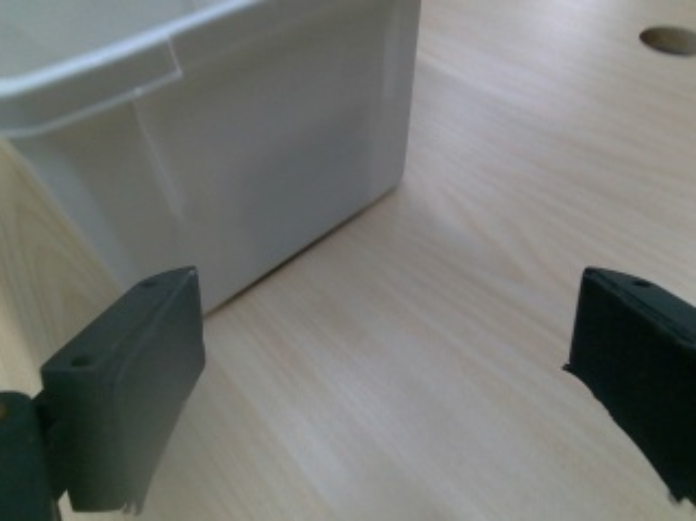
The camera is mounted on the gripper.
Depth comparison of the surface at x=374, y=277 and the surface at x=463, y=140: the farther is the surface at x=463, y=140.
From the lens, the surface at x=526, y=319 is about 21.0 cm away.
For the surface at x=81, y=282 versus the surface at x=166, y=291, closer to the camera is the surface at x=166, y=291.
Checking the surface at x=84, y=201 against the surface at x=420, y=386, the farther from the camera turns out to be the surface at x=420, y=386.
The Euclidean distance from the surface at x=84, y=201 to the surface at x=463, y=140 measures 21.9 cm.
